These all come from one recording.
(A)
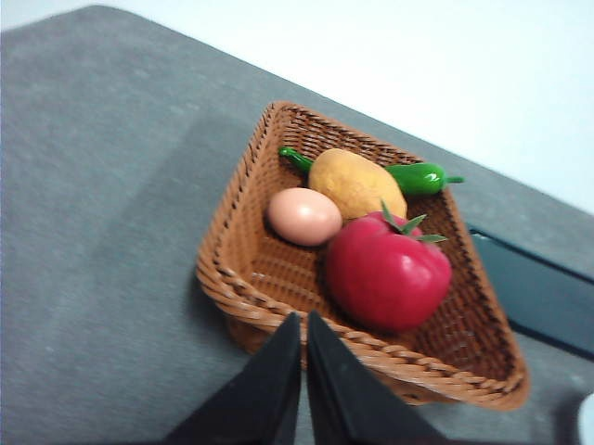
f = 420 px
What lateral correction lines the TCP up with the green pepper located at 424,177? 113 mm to the right.
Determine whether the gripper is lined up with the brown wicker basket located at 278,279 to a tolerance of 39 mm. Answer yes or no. No.
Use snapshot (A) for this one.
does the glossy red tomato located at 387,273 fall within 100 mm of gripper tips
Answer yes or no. No.
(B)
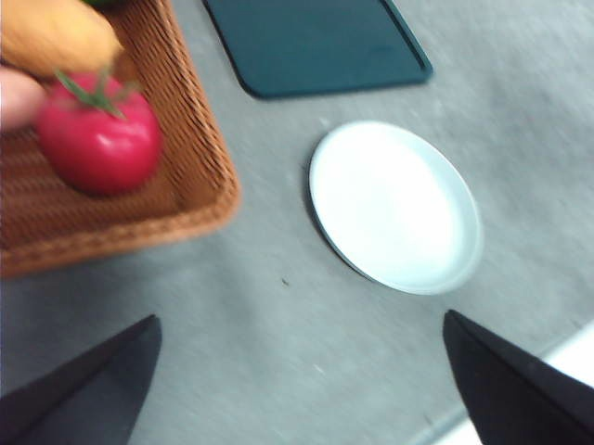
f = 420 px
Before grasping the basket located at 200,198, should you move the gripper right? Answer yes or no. No.
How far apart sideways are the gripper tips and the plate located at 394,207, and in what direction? 92 mm to the right.
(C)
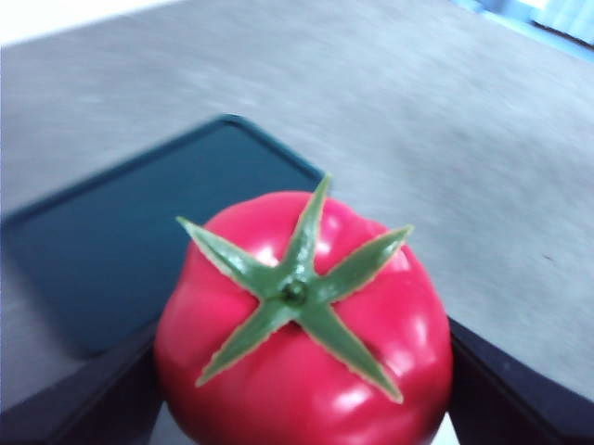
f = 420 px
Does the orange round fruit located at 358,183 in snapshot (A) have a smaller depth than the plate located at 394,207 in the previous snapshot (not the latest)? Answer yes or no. Yes.
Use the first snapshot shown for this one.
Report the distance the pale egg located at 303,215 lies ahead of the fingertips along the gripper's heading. Roughly 187 mm.
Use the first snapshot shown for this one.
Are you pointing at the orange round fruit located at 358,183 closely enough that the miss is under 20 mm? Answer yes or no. No.
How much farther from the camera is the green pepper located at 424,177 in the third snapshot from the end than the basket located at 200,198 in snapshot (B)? 82 mm.
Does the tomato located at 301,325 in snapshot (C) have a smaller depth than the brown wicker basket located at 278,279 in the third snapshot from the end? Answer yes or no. Yes.
